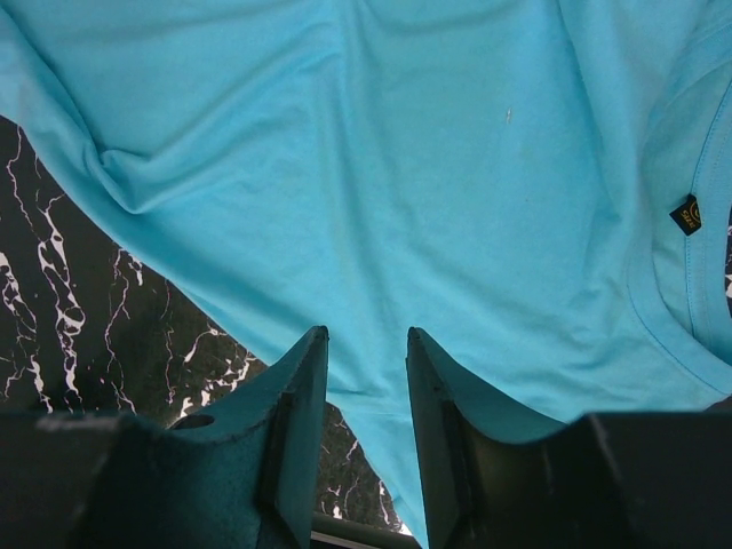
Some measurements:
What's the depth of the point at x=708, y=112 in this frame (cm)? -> 23.9
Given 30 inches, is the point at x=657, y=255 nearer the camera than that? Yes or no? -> yes
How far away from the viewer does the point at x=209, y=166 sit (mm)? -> 294
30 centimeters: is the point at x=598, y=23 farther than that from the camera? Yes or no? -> no
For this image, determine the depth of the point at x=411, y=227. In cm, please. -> 28.4
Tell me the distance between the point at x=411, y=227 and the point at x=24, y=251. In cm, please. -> 30.2
